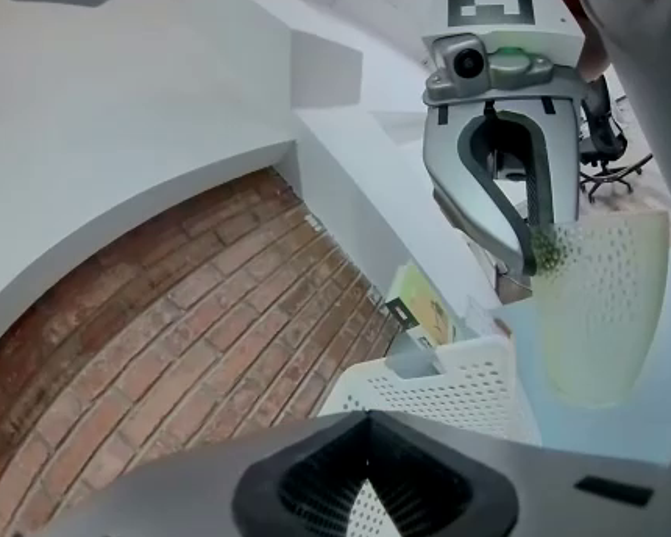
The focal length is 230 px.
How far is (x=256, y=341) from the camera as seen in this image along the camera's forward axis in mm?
495

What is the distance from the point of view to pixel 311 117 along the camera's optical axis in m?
0.62

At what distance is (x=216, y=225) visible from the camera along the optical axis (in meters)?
0.55

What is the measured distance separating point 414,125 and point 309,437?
7.079 ft

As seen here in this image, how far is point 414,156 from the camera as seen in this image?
4.954ft

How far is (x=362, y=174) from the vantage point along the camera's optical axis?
648 millimetres

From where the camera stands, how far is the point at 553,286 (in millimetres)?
81

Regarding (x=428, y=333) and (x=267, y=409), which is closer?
(x=428, y=333)

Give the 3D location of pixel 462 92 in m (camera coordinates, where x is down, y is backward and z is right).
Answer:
(-0.107, -0.114, 0.071)

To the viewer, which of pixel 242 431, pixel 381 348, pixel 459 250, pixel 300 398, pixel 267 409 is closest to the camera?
pixel 242 431

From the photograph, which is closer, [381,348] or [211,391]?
[211,391]

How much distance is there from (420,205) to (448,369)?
671 mm

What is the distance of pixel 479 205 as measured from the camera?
0.10 m

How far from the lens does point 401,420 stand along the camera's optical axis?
84 millimetres

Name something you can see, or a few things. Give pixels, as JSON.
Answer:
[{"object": "pale yellow-green perforated cup", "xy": [596, 311]}]

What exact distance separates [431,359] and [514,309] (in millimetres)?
358

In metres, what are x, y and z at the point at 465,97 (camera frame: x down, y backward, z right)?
(-0.105, -0.115, 0.073)

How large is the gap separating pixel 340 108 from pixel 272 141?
321mm
